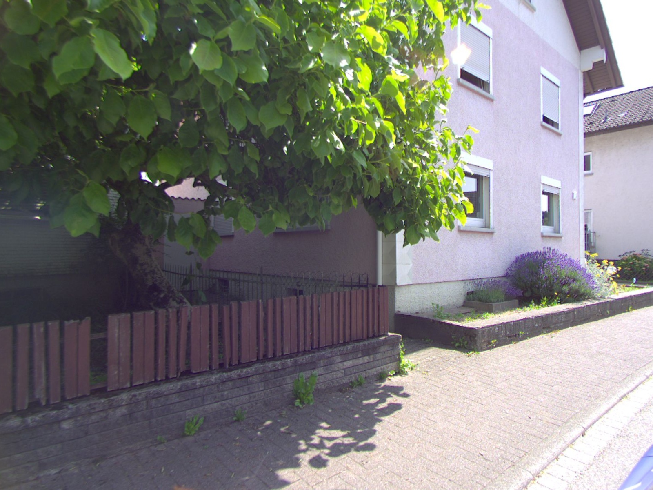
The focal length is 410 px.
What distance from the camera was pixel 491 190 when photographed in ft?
26.6

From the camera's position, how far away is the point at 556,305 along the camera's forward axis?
757 cm

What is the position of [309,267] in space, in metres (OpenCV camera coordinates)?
(-0.32, 0.42, 7.92)

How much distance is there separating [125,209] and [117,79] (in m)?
8.55

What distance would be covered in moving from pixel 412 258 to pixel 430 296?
0.82 meters

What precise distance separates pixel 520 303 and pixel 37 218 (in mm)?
9417

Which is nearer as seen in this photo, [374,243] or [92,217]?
[92,217]

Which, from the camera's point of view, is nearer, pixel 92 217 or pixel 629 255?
pixel 92 217

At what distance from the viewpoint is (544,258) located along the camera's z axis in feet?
26.7

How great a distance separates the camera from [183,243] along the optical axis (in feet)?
10.4

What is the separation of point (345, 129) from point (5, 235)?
7491mm

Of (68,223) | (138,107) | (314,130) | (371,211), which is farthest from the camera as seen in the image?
(371,211)

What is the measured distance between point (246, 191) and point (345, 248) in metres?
3.85

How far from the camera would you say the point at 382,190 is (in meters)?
4.40

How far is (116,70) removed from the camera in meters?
1.60

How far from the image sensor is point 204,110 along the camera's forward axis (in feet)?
7.30

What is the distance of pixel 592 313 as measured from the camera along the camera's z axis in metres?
7.32

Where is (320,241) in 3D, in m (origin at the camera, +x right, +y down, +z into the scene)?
(-0.09, -0.07, 7.67)

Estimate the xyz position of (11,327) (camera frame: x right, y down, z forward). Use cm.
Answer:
(-458, 116, 612)

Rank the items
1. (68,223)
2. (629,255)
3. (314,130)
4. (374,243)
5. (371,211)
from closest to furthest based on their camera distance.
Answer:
(68,223)
(314,130)
(371,211)
(374,243)
(629,255)

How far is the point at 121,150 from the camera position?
264cm

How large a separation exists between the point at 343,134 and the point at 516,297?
19.6ft

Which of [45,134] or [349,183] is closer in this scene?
[45,134]
